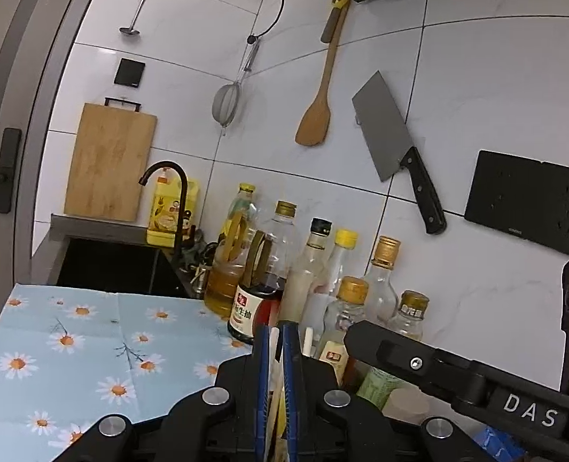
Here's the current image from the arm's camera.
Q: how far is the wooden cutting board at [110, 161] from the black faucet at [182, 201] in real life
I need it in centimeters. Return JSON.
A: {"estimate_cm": 29}
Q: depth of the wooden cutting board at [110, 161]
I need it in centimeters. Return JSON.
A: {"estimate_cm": 94}
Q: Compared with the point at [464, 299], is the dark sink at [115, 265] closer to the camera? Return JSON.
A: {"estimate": false}
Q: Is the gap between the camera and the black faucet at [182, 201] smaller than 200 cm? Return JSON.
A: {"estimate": true}
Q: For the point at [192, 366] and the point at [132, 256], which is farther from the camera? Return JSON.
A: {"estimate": "point at [132, 256]"}
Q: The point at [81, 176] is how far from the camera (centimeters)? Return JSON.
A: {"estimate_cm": 90}
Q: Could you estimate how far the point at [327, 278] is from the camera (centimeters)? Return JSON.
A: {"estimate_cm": 47}
